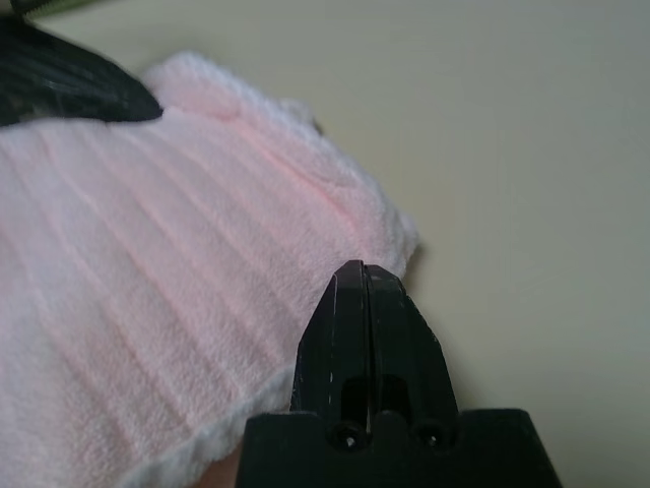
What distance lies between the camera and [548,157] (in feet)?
0.590

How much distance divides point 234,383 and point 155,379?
25mm

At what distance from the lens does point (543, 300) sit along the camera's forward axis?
137mm

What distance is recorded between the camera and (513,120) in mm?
197

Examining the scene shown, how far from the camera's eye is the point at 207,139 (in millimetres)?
213

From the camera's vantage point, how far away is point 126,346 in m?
0.133

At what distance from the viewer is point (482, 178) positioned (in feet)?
0.571

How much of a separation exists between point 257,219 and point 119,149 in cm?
8.8

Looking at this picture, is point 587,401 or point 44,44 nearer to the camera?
point 587,401

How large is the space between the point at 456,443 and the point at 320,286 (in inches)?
3.51

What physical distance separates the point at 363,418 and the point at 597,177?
0.488 ft

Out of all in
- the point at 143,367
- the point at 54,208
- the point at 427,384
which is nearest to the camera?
the point at 427,384

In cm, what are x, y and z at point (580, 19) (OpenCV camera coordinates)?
(16.8, -14.5, 25.4)

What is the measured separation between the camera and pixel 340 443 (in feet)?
0.261

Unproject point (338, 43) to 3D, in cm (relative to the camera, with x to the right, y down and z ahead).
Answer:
(1.3, -12.9, 25.5)

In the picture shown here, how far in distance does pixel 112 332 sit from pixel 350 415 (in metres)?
0.089

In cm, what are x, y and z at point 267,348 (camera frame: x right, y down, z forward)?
(-1.8, 3.6, 13.8)

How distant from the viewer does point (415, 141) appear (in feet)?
0.629

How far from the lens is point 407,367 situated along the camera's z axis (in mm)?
100

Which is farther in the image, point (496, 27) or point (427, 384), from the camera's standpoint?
point (496, 27)

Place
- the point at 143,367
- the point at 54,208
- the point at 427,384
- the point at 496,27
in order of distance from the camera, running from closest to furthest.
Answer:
the point at 427,384 < the point at 143,367 < the point at 54,208 < the point at 496,27

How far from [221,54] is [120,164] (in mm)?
109

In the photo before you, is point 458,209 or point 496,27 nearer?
point 458,209
